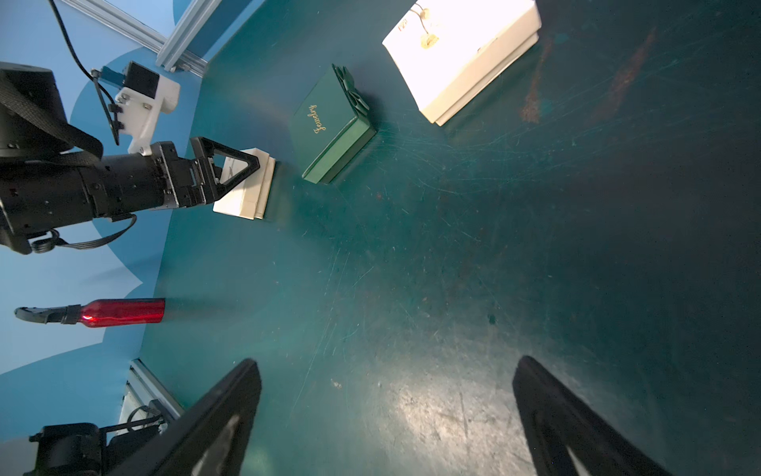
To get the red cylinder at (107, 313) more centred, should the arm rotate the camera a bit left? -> Yes.
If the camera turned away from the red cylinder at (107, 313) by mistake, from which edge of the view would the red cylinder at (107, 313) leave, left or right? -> Left.
